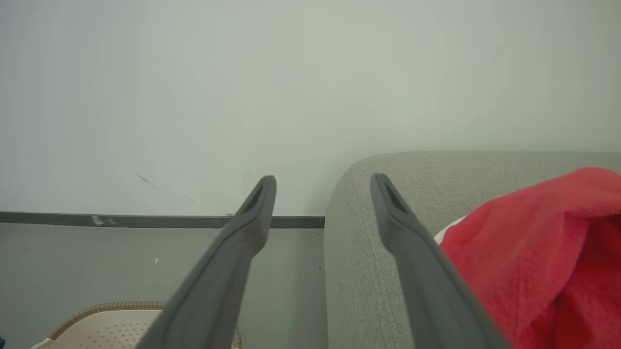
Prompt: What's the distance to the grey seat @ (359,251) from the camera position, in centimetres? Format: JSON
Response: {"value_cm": 26.6}

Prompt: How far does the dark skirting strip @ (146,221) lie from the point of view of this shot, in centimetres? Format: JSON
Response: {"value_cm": 67.8}

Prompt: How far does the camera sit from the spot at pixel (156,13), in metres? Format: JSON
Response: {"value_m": 0.383}

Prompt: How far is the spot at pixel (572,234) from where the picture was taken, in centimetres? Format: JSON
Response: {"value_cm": 12.1}

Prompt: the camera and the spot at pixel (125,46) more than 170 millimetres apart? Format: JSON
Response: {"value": true}

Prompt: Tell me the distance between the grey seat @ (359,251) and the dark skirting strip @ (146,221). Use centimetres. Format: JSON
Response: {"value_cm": 67.0}

